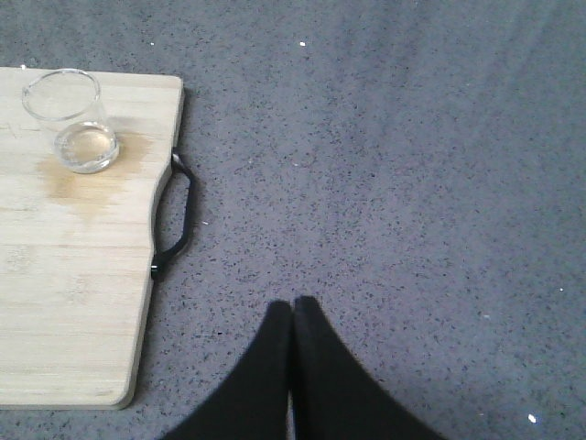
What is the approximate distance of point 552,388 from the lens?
29.7 centimetres

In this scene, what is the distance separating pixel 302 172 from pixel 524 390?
0.732ft

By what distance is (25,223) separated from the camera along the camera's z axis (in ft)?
1.027

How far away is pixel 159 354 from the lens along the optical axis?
288 mm

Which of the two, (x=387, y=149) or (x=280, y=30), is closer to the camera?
(x=387, y=149)

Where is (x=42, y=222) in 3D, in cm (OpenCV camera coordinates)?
(-17.6, 0.8, 31.4)

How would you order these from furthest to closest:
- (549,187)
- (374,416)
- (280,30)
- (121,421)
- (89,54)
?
(280,30) → (89,54) → (549,187) → (121,421) → (374,416)

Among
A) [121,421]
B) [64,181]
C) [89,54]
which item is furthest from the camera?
[89,54]

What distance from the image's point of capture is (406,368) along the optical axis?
29.6 cm

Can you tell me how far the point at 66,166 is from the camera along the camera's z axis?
336 mm

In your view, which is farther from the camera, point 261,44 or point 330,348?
point 261,44

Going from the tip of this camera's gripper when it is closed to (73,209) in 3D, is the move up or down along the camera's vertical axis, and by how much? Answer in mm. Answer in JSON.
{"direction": "up", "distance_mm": 32}

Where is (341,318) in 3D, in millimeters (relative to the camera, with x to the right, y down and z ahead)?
(31, 75, 311)

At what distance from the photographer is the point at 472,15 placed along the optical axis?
21.01 inches

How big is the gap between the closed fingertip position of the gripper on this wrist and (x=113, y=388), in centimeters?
18.8

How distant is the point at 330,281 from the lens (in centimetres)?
32.5

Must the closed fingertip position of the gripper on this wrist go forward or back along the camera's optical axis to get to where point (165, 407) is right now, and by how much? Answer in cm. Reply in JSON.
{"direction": "forward", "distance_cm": 15.3}

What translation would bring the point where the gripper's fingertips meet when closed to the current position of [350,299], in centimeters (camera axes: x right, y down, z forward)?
(3.8, 3.2, 20.2)

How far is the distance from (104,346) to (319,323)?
215mm

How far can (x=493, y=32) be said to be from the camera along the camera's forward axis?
1.696 feet

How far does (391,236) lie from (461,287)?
0.063 metres

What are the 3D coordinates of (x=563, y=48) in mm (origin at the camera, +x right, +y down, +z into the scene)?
(302, -183, 512)

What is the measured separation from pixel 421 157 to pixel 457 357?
0.576ft

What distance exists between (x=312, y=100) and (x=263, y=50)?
0.280 feet

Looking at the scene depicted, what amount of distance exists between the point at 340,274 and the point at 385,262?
0.037 meters

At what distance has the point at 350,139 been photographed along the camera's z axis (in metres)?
0.406

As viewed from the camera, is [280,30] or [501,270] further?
[280,30]
